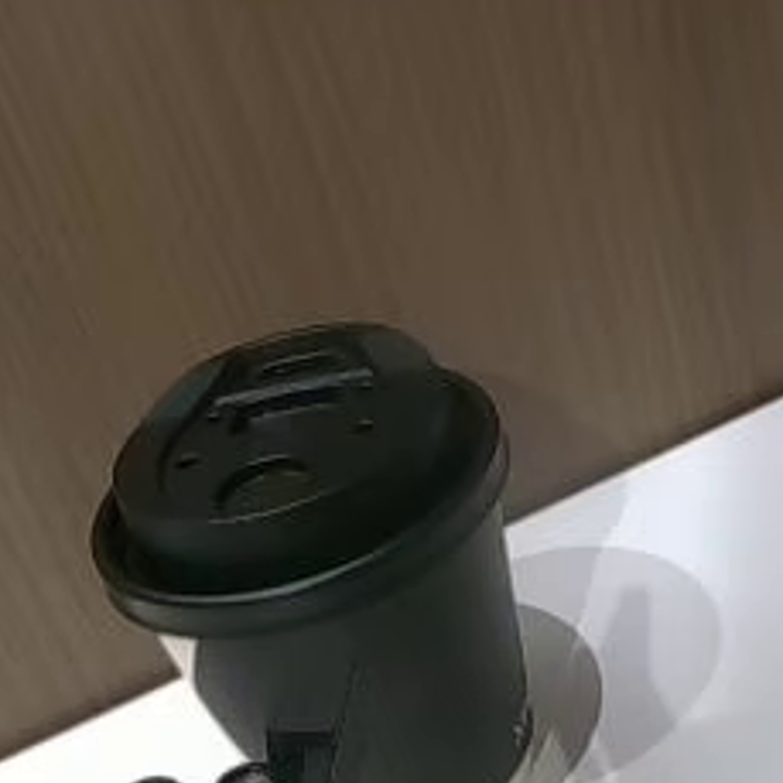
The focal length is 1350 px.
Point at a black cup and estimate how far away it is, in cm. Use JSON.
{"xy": [299, 518], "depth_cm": 25.6}
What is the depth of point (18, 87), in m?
0.316
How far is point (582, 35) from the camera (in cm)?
37.6
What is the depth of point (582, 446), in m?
0.429
